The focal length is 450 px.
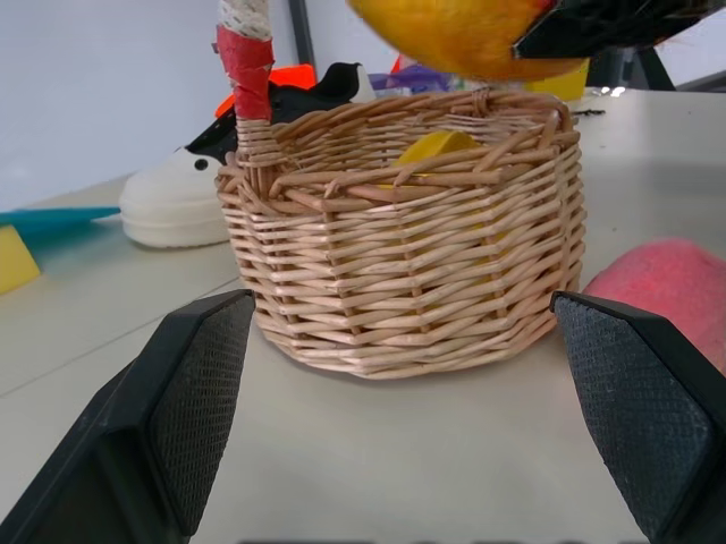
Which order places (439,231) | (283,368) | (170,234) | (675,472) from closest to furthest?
(675,472)
(439,231)
(283,368)
(170,234)

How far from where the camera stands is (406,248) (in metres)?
0.18

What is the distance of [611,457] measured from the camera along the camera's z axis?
0.08 metres

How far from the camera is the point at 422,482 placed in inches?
6.87

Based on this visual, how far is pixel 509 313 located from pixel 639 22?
0.12m

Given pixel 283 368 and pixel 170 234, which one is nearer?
pixel 283 368

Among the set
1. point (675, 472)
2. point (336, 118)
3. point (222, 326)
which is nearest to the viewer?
point (675, 472)

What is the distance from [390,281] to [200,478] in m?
0.13

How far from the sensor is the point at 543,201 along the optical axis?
0.20 m

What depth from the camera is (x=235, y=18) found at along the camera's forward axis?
0.16 m

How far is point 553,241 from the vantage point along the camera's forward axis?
0.20 metres

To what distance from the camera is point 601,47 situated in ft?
0.55

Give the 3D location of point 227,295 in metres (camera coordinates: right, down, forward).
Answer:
(-0.029, 0.004, 0.093)

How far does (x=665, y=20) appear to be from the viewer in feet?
0.52

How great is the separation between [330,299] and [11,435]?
7.26 inches

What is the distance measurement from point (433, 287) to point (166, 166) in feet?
0.98

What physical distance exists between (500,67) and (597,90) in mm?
700

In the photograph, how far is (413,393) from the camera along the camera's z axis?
0.22 meters

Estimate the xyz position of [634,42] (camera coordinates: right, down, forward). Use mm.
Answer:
(102, -88, 167)

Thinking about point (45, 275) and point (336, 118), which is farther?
point (45, 275)

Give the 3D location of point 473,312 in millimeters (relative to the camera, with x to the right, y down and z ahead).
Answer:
(49, 17, 199)

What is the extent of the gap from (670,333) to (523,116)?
235 mm

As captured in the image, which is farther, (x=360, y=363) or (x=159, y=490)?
(x=360, y=363)
